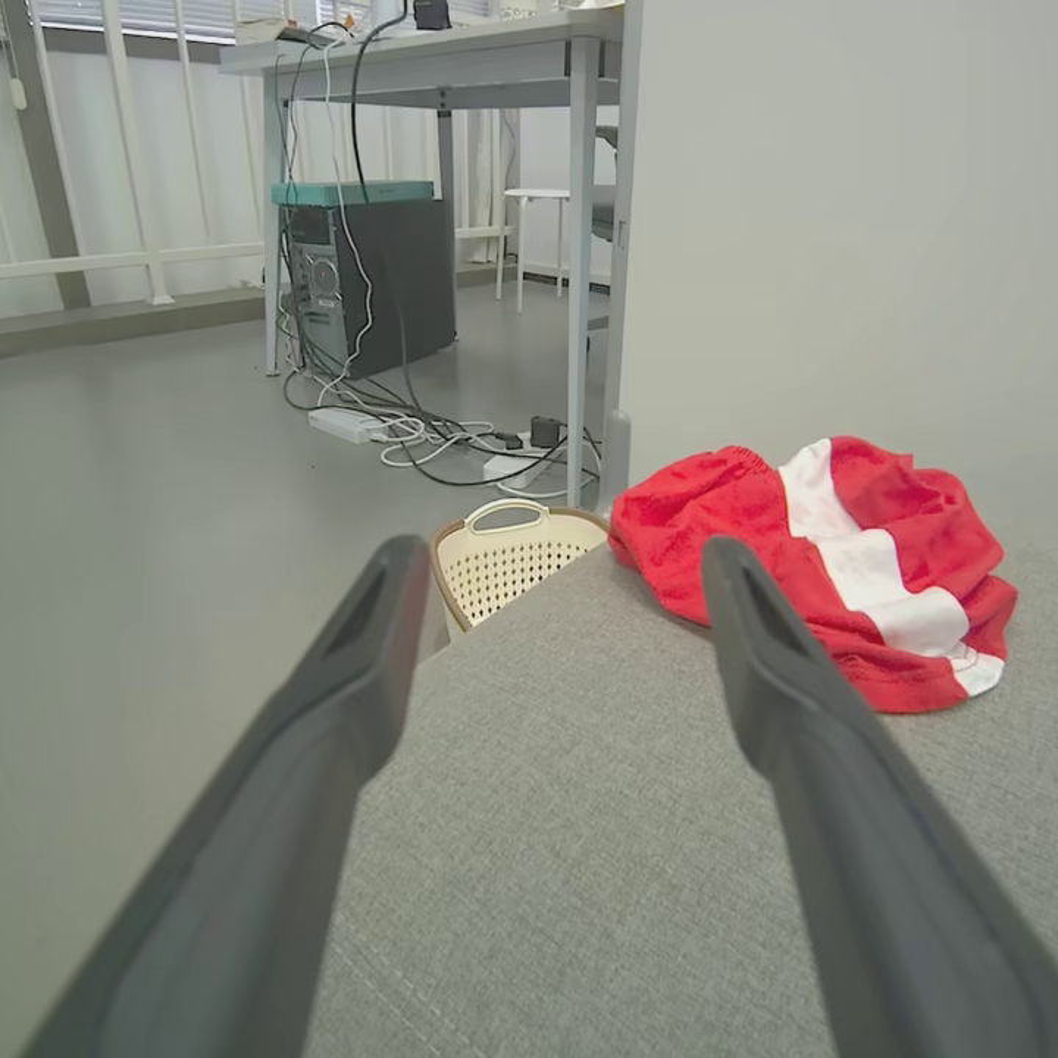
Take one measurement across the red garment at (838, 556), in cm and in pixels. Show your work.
Physical size ≈ 21.3 cm
Opposite edges: (660, 471), (1002, 634)
Apparent size = √((1002 − 660)² + (634 − 471)²) = 379 px
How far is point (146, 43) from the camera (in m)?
2.226
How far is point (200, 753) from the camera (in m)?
0.822
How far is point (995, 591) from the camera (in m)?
0.339
